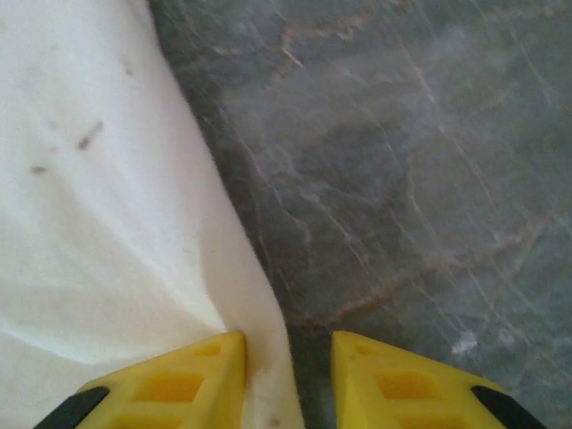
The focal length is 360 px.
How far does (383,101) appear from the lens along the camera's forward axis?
0.288ft

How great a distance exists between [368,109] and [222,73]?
3.9cm

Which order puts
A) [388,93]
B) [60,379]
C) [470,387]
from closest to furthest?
[470,387] < [388,93] < [60,379]

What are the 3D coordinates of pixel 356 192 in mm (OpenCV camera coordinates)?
(18, -6, 92)

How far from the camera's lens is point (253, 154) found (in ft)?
0.31

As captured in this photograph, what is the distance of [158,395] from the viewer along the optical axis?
0.07 metres

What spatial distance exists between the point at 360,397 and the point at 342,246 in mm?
40

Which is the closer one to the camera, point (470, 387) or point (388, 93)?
point (470, 387)

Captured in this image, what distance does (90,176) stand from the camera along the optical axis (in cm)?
9.9

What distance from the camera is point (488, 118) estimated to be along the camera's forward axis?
0.277 feet

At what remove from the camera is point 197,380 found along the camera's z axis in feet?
0.23

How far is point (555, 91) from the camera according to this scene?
0.268 feet

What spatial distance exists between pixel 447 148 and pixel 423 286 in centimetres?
3.5

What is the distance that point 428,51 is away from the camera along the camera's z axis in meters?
0.09

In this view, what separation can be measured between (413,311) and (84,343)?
95 mm

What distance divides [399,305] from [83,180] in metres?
0.09

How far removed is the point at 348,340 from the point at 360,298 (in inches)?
0.58

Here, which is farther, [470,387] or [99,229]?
[99,229]

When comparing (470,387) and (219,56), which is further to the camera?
(219,56)

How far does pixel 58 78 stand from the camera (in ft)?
0.32

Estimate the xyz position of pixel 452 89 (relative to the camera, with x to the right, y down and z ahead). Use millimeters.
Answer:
(40, -30, 85)

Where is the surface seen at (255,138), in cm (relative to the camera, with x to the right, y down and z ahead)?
(-0.8, -2.0, 9.4)

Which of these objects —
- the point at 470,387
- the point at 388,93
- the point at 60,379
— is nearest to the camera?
the point at 470,387
